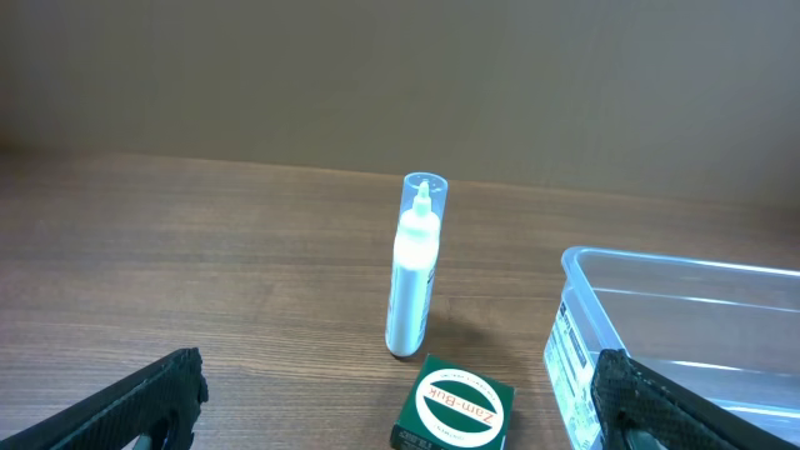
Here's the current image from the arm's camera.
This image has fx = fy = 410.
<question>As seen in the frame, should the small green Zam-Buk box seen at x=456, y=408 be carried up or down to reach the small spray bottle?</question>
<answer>up</answer>
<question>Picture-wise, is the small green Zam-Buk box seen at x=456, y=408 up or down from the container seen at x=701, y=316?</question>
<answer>down</answer>
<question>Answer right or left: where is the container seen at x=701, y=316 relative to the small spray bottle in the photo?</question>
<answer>right</answer>
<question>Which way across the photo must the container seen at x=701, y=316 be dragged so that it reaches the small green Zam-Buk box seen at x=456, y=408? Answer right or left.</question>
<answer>left</answer>
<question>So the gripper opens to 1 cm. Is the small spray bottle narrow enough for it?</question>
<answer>no</answer>
